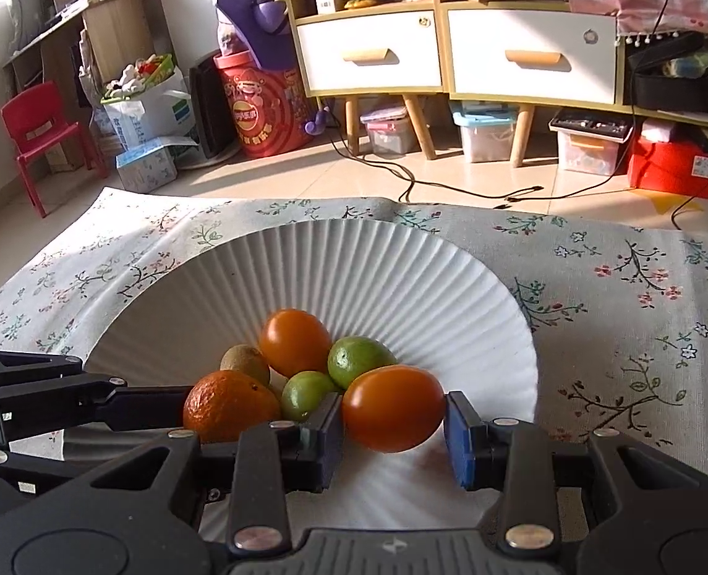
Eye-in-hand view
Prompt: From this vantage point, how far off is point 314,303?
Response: 0.239 metres.

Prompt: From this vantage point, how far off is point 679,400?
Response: 0.161 metres.

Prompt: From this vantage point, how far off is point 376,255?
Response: 0.239 metres.

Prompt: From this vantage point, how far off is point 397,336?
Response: 0.212 metres.

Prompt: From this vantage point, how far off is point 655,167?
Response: 0.819 metres.

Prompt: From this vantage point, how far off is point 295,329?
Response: 0.206 metres.

